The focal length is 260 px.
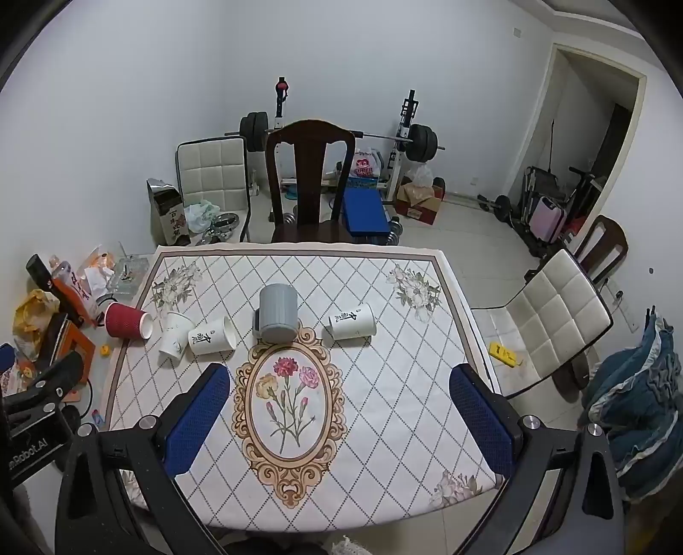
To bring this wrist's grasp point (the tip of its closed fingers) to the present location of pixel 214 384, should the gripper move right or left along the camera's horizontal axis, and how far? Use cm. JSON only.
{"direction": "left", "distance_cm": 5.3}

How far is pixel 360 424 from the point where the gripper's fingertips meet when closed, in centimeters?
38.2

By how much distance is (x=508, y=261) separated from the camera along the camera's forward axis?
2.020 m

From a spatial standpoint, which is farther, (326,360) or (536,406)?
(536,406)

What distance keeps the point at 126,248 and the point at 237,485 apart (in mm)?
956

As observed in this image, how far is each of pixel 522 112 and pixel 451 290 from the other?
8.417ft

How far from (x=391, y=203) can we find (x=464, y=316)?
1.807 meters

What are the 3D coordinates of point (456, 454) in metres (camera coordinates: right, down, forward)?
(0.230, 0.323, 0.407)

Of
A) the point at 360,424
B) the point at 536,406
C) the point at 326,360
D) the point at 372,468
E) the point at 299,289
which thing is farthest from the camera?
the point at 536,406

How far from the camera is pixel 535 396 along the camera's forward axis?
3.556 feet

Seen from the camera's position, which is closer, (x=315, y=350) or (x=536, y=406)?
(x=315, y=350)

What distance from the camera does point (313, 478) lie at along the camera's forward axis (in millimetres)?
369

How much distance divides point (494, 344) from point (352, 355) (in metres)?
0.725

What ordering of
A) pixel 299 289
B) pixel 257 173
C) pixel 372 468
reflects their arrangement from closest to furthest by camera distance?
pixel 372 468
pixel 299 289
pixel 257 173

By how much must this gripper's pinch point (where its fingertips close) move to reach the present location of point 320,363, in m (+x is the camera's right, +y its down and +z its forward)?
(-0.039, 0.111, 0.391)

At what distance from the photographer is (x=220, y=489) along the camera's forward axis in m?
0.326

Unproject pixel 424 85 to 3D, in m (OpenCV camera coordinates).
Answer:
(0.695, -1.680, 1.600)

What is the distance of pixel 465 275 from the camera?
5.944 feet

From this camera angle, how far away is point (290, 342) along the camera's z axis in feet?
1.777

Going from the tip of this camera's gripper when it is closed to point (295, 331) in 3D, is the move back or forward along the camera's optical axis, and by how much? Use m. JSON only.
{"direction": "forward", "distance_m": 0.372}

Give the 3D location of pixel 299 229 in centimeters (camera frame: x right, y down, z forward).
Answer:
(-20.6, -31.8, 134.0)

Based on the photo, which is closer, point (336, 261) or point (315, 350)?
point (315, 350)

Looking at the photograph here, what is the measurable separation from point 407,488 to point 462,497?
12.1 centimetres

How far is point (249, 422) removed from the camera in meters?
0.421

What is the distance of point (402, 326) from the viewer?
23.53 inches

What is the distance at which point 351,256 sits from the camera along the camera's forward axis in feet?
2.406

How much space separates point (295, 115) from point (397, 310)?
187.3cm
